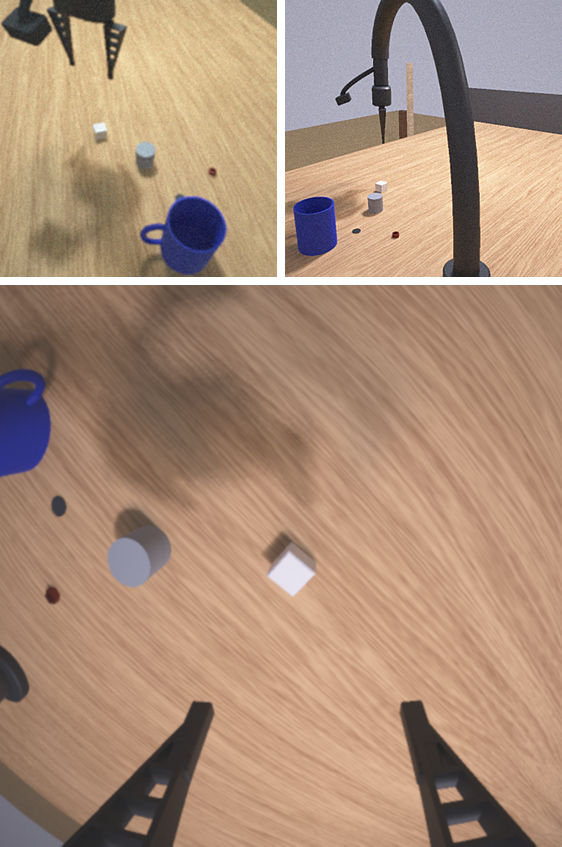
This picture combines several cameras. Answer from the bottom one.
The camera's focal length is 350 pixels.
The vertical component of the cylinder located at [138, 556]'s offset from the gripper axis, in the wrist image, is 3.0 cm up.
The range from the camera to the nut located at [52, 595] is 30.5 cm.
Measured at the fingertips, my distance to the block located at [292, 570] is 13.7 cm.
